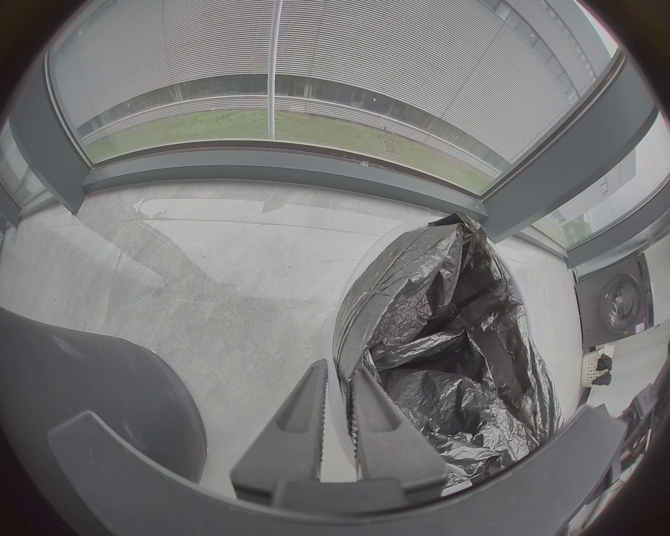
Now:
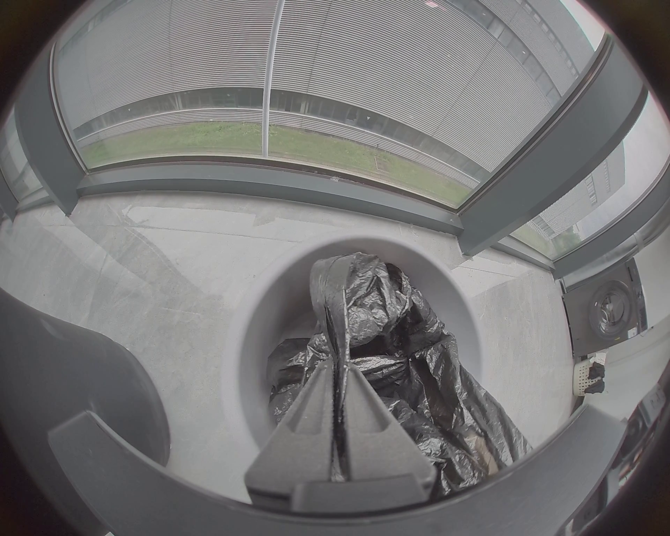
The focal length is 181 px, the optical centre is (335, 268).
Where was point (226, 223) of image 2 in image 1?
[254, 211]
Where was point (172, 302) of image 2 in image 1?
[200, 298]
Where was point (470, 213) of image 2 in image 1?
[493, 201]
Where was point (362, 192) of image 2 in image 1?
[392, 178]
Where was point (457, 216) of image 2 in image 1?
[481, 203]
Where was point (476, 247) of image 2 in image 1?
[500, 235]
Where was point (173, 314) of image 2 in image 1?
[203, 311]
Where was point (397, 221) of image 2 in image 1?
[425, 207]
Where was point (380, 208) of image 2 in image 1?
[409, 194]
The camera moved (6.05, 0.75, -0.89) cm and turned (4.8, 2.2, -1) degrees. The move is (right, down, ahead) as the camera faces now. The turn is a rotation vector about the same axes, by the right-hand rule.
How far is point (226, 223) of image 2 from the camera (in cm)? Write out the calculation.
In image 1: (254, 211)
Lens distortion: too large to triangulate
Estimated depth ≈ 36.6 cm
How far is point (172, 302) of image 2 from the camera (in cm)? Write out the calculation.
In image 1: (200, 298)
Lens distortion: too large to triangulate
Estimated depth ≈ 27.4 cm
